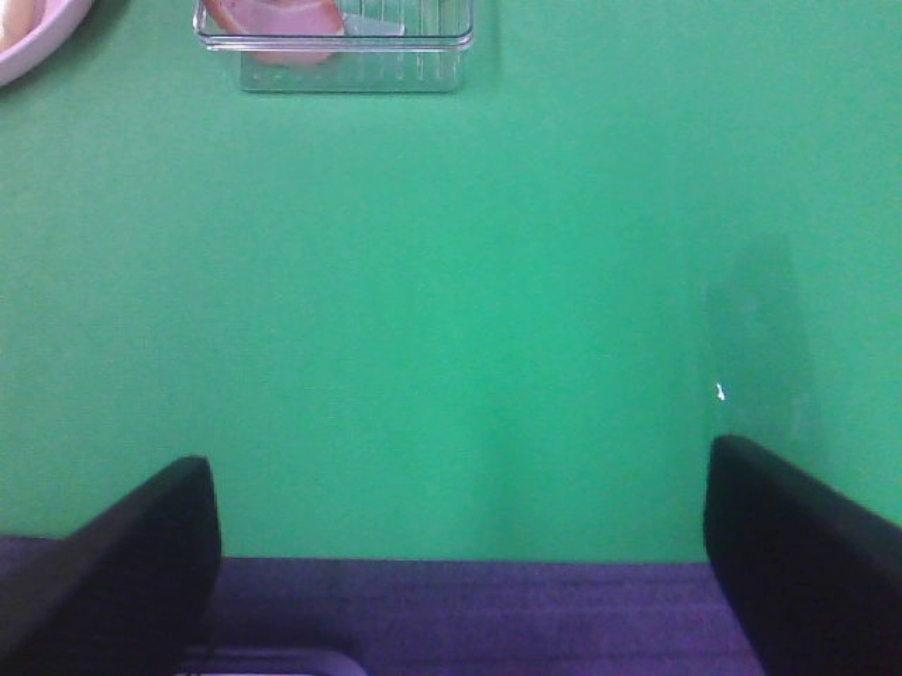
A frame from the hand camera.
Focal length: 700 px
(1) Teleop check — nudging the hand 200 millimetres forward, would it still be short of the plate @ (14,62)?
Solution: yes
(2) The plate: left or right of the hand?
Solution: left
